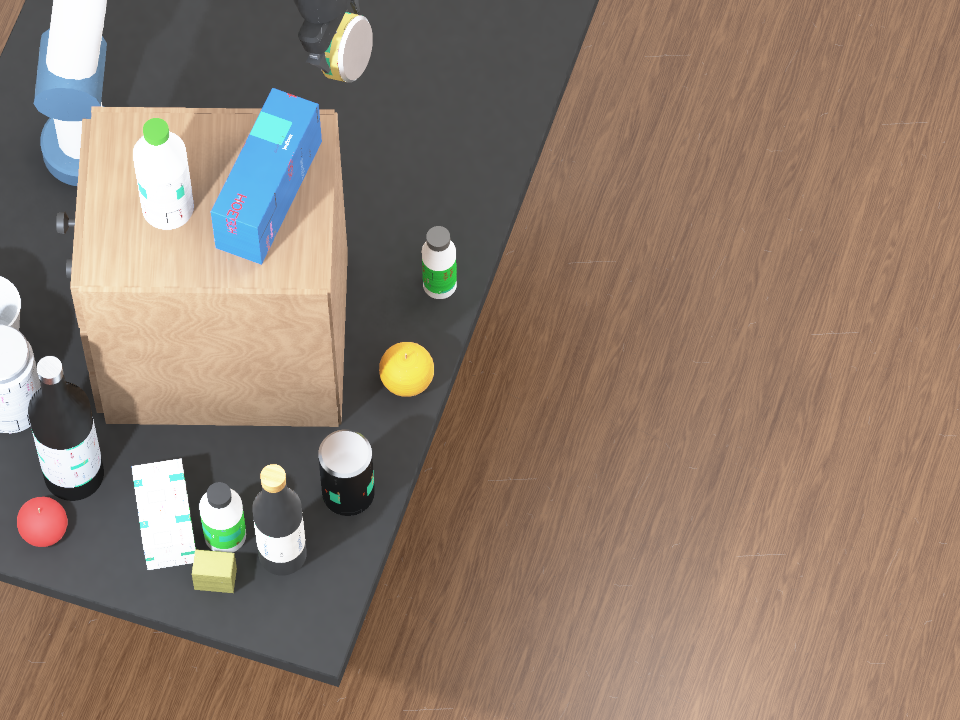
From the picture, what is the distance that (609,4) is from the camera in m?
6.086

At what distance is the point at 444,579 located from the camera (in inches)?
222.86

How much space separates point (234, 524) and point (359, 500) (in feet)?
0.534

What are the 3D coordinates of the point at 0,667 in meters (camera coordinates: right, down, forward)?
(-0.675, 0.433, 5.604)

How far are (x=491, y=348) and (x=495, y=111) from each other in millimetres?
655

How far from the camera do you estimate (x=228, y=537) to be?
16.152 ft

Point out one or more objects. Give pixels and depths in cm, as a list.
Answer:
- bottle (439, 264): 504.1 cm
- block (214, 571): 490.0 cm

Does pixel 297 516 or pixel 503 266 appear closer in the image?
pixel 297 516

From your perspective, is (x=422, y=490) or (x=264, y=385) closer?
(x=264, y=385)

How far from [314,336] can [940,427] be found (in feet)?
4.230

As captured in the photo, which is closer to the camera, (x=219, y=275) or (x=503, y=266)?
(x=219, y=275)

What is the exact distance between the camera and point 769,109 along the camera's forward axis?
19.690ft

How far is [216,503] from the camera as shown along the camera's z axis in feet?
15.945

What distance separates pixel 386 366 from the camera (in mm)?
5020

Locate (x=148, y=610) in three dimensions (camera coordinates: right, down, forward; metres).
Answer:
(-0.411, 0.310, 4.932)

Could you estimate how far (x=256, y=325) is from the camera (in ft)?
15.727

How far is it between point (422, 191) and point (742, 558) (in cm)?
82.6

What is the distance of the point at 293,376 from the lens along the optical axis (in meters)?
4.916
